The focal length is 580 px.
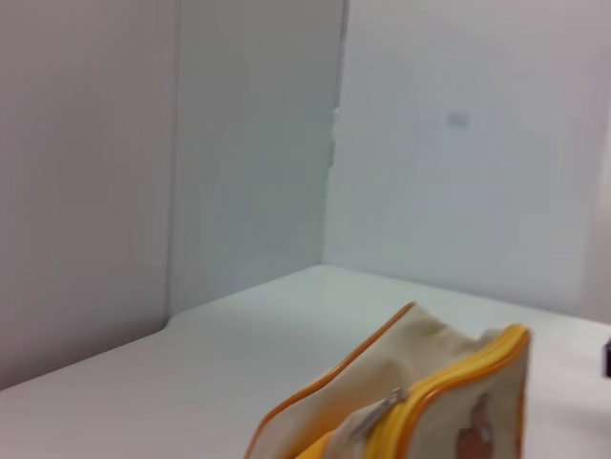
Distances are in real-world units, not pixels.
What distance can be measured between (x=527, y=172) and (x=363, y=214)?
10.01 inches

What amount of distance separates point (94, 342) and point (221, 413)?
0.167 metres

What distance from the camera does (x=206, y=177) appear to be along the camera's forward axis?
66.9 centimetres

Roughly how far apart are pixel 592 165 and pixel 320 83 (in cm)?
39.9

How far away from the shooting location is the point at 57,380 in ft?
1.592

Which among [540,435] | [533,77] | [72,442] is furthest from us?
[533,77]

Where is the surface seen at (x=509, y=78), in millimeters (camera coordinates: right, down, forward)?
(297, -217, 829)

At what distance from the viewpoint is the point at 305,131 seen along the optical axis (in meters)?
0.864

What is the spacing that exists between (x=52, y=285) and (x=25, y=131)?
0.433 feet

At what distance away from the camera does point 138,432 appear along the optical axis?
1.383 ft

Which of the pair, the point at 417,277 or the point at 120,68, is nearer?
the point at 120,68

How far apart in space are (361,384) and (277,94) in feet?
1.856

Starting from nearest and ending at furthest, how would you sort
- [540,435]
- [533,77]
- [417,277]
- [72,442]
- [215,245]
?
[72,442] < [540,435] < [215,245] < [533,77] < [417,277]

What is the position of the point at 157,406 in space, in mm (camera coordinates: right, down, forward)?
(-111, 137, 460)

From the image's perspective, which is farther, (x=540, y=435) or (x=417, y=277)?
(x=417, y=277)

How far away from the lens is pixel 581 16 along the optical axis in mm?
781

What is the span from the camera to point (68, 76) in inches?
19.03

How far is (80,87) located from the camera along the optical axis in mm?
496

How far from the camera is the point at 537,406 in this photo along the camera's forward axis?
53.2cm

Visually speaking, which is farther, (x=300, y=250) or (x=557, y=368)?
(x=300, y=250)

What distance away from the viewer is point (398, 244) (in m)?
0.931

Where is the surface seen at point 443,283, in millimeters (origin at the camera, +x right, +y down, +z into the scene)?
(225, 80, 908)

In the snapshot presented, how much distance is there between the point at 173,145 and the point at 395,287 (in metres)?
0.427
